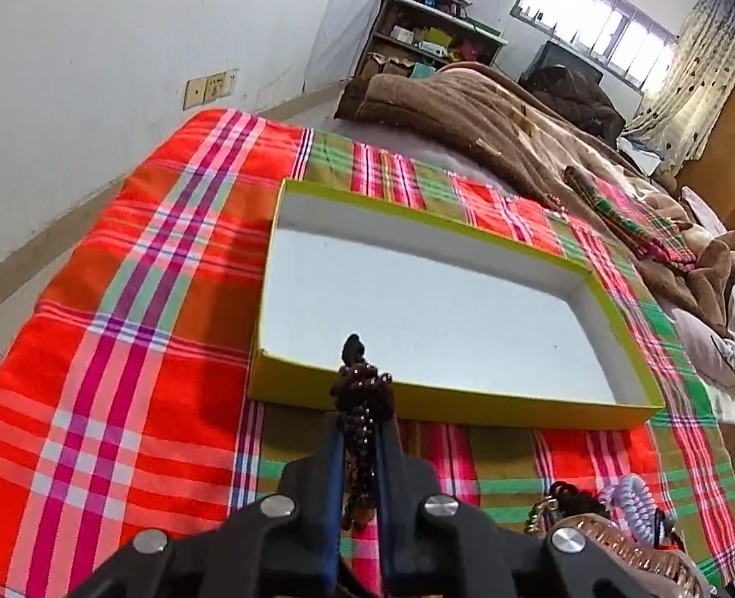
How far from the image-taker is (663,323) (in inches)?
16.21

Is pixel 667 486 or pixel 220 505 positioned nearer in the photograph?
pixel 220 505

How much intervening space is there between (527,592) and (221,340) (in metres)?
0.175

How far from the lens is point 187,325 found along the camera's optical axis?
0.195m

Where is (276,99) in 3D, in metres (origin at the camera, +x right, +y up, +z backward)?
(-0.354, 0.795, -1.480)

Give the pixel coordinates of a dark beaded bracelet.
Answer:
(363, 401)

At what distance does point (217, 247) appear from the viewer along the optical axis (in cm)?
24.2

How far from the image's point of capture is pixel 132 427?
14.7cm

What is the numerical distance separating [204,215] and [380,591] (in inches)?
9.50

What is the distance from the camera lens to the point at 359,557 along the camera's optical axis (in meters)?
0.146

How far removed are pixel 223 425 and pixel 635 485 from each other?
0.819 ft

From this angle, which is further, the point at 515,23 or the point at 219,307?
the point at 515,23

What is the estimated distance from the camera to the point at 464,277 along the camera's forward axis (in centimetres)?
30.8

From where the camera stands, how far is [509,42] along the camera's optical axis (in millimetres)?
2126

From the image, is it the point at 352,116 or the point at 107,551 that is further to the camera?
the point at 352,116

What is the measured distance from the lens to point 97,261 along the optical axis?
0.197 metres

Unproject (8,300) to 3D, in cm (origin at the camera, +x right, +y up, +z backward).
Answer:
(-77.0, 0.9, -64.0)

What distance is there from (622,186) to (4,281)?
5.337ft
